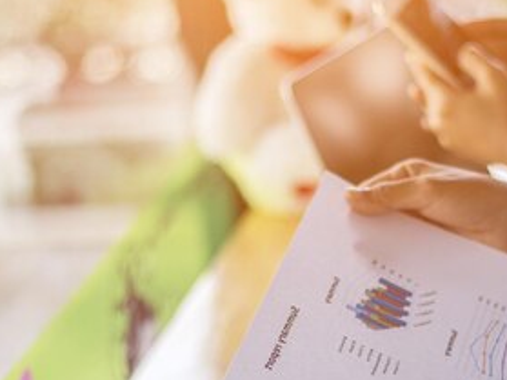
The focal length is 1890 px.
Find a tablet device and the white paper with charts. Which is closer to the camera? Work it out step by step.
Tablet device: pixel (362, 110), depth ≈ 171.1 cm
White paper with charts: pixel (393, 377), depth ≈ 118.2 cm
Depths: 118.2 < 171.1
Closer to the camera: white paper with charts
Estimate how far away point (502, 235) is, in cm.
130.1
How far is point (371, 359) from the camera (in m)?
1.18
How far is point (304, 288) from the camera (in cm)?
119.7
